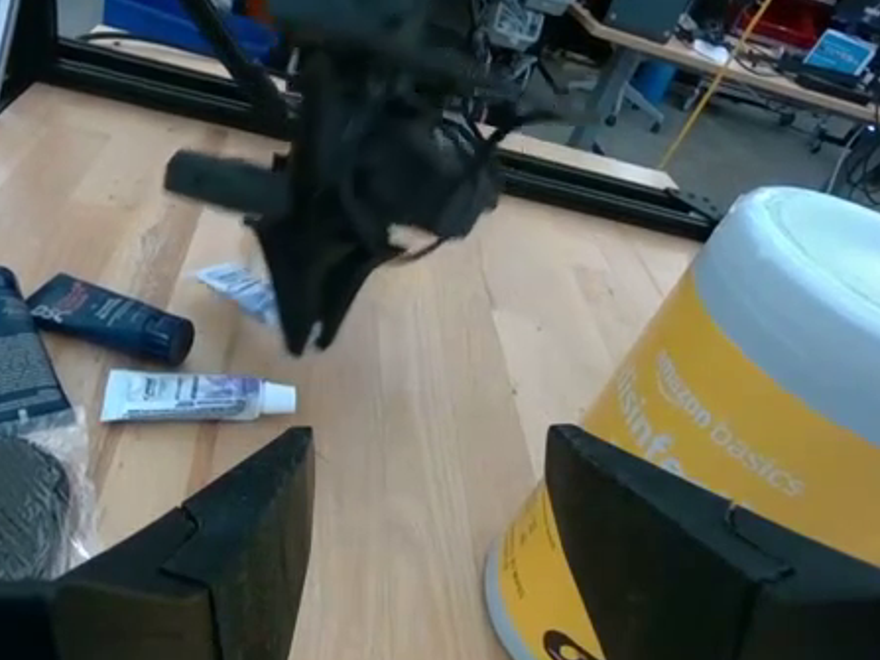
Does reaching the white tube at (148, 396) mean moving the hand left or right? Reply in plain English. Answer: Left, that's it.
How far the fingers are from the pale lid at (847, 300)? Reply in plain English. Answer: 0.128 metres, roughly.
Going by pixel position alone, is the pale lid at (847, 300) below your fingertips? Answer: No.
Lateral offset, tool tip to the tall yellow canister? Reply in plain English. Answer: From here, 0.106 metres right.
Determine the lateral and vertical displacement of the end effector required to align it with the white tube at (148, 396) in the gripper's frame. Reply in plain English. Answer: You'd move 0.127 metres left and 0.091 metres down.
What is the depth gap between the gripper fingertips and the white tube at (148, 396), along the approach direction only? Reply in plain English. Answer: The white tube at (148, 396) is 0.209 metres ahead.
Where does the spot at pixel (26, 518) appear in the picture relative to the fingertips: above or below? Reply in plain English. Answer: In the picture, the spot at pixel (26, 518) is below the fingertips.
